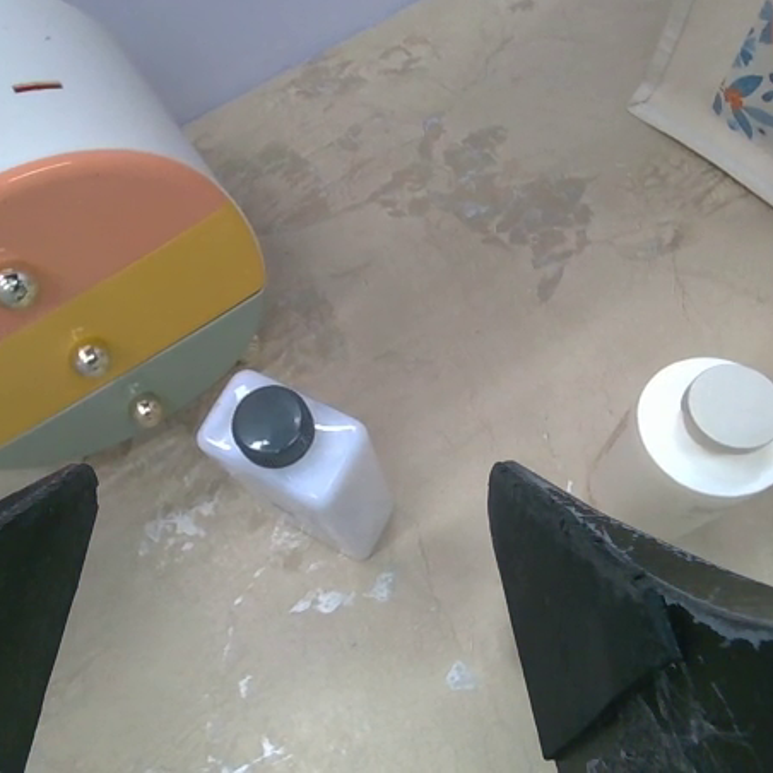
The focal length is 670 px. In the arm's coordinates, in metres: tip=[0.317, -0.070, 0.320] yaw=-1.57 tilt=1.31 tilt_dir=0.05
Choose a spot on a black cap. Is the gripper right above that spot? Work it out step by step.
Black cap: at (271, 423)
Going straight down, the gripper lands at: (398, 626)
Error right in the image ≈ -0.038 m
Error up in the image ≈ 0.066 m
Image right, in the arm's axes = (cos(yaw), sin(yaw)) = (cos(-1.57), sin(-1.57)) = (0.001, -1.000)
Image up, in the arm's axes = (-sin(yaw), cos(yaw)) = (1.000, 0.001)
Move = error right * image right + error up * image up = -0.038 * (0.001, -1.000) + 0.066 * (1.000, 0.001) = (0.066, 0.038) m
Goal = tip + move = (0.317, -0.070) + (0.066, 0.038) = (0.383, -0.032) m
Distance to move = sqrt(0.066^2 + 0.038^2) = 0.076 m
Lined up (within 0.02 m)? 0.076 >= 0.02, so no
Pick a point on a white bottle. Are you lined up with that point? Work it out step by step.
White bottle: at (707, 440)
Going straight down, the gripper lands at: (398, 626)
Error right in the image ≈ 0.149 m
Error up in the image ≈ 0.056 m
Image right, in the arm's axes = (cos(yaw), sin(yaw)) = (cos(-1.57), sin(-1.57)) = (0.001, -1.000)
Image up, in the arm's axes = (-sin(yaw), cos(yaw)) = (1.000, 0.001)
Move = error right * image right + error up * image up = 0.149 * (0.001, -1.000) + 0.056 * (1.000, 0.001) = (0.056, -0.149) m
Goal = tip + move = (0.317, -0.070) + (0.056, -0.149) = (0.373, -0.219) m
Distance to move = sqrt(0.056^2 + (-0.149)^2) = 0.159 m
Lined up (within 0.02 m)? 0.159 >= 0.02, so no
